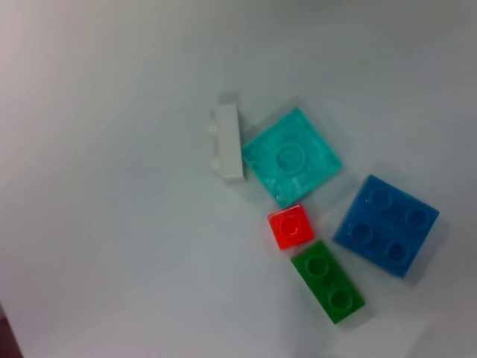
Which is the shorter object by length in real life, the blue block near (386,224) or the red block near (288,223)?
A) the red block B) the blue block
A
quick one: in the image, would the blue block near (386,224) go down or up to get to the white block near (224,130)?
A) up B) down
A
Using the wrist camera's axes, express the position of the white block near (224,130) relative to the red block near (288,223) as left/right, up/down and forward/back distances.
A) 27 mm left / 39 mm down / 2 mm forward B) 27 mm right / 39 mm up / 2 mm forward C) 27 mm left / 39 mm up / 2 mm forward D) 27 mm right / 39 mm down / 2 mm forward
C
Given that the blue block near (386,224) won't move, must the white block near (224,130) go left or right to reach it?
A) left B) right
B
